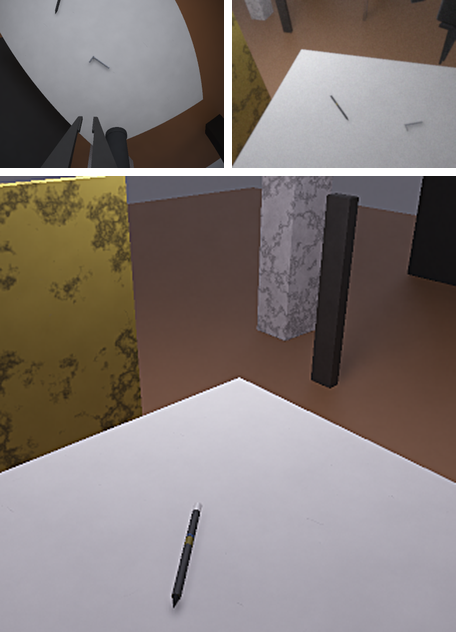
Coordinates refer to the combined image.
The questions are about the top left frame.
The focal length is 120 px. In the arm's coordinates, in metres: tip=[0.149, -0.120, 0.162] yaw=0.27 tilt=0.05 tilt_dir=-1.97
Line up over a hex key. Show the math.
Hex key: at (99, 61)
Going straight down, the gripper lands at: (99, 61)
Gap right in the image: about -0.001 m
Gap up in the image: about 0.002 m
Image right, in the arm's axes = (cos(yaw), sin(yaw)) = (cos(0.27), sin(0.27)) = (0.964, 0.267)
Image up, in the arm's axes = (-sin(yaw), cos(yaw)) = (-0.267, 0.964)
Move = gap right * image right + gap up * image up = -0.001 * (0.964, 0.267) + 0.002 * (-0.267, 0.964) = (-0.001, 0.002) m
Goal = tip + move = (0.149, -0.120) + (-0.001, 0.002) = (0.148, -0.118) m
Distance to move = sqrt((-0.001)^2 + 0.002^2) = 0.002 m
Lined up before the move (within 0.02 m)? 0.002 < 0.02, so yes
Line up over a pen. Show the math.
Pen: at (59, 0)
Going straight down, the gripper lands at: (99, 61)
Gap right in the image: about -0.117 m
Gap up in the image: about 0.184 m
Image right, in the arm's axes = (cos(yaw), sin(yaw)) = (cos(0.27), sin(0.27)) = (0.964, 0.267)
Image up, in the arm's axes = (-sin(yaw), cos(yaw)) = (-0.267, 0.964)
Move = gap right * image right + gap up * image up = -0.117 * (0.964, 0.267) + 0.184 * (-0.267, 0.964) = (-0.162, 0.146) m
Goal = tip + move = (0.149, -0.120) + (-0.162, 0.146) = (-0.013, 0.026) m
Distance to move = sqrt((-0.162)^2 + 0.146^2) = 0.218 m
Lined up before the move (within 0.02 m)? 0.218 >= 0.02, so no
